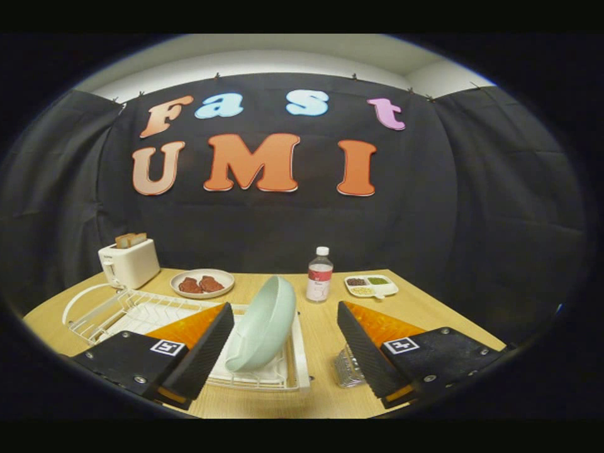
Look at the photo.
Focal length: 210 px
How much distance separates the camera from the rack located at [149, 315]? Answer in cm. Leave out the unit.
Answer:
32.9
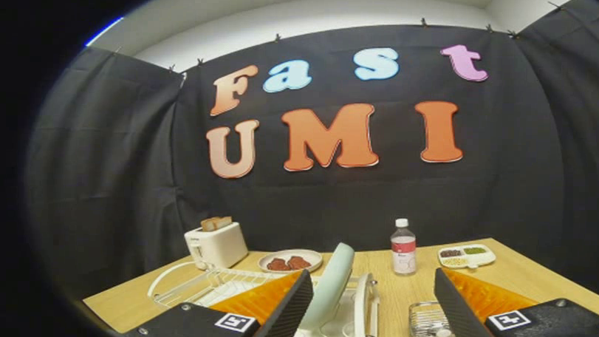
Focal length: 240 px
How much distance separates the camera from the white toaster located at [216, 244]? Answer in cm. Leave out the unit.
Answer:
68.0
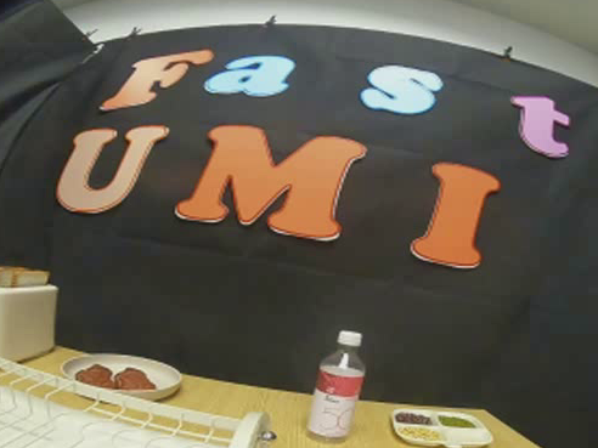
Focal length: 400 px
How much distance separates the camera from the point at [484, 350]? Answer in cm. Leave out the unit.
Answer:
68.5
